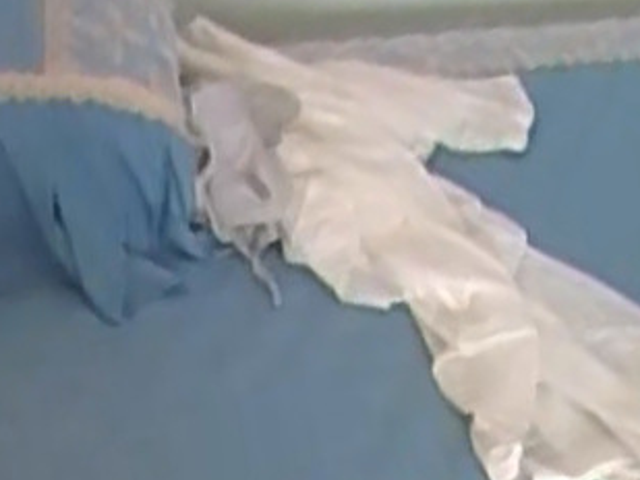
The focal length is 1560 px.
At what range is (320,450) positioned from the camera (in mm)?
935

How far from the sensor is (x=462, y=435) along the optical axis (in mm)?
959

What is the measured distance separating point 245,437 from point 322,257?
7.07 inches

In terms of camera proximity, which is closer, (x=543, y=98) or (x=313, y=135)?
(x=313, y=135)

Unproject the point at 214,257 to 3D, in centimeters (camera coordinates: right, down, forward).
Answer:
(-7.4, 1.2, 109.3)

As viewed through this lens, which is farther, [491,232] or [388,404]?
[491,232]

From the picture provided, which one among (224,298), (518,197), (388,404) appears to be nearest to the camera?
(388,404)

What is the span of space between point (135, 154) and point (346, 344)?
7.55 inches

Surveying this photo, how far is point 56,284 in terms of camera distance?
106.0 centimetres

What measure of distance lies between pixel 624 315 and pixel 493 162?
19.8cm

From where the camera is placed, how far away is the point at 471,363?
1015mm

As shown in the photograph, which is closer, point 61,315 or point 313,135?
point 61,315

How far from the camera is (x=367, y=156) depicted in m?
1.155

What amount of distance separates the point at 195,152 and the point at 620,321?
12.50 inches

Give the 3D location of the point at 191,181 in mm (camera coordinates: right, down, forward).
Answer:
(-89, -41, 1081)

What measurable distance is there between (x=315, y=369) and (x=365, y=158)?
8.24 inches

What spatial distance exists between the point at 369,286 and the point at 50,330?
0.714ft

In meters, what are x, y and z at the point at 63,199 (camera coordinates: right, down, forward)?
(-0.170, -0.027, 1.024)

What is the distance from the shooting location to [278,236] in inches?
43.26

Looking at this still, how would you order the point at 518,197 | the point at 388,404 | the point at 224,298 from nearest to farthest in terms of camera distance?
the point at 388,404 → the point at 224,298 → the point at 518,197

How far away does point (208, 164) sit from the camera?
1.117 metres

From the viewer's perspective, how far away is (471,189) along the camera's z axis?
1188mm

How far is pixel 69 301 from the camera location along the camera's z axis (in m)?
1.052
